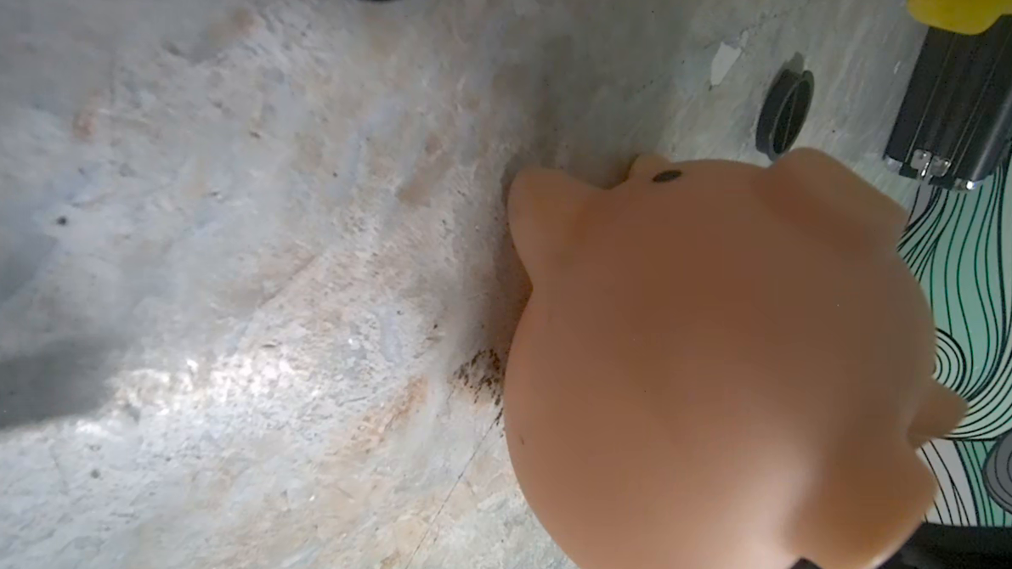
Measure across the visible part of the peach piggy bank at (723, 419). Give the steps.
True size ≈ 11.6 cm
Edges: (507, 429), (963, 409)
Apparent size = √((963 - 507)² + (429 - 409)²) = 456 px
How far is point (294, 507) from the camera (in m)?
0.15
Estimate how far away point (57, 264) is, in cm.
9.0
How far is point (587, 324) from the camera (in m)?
0.14
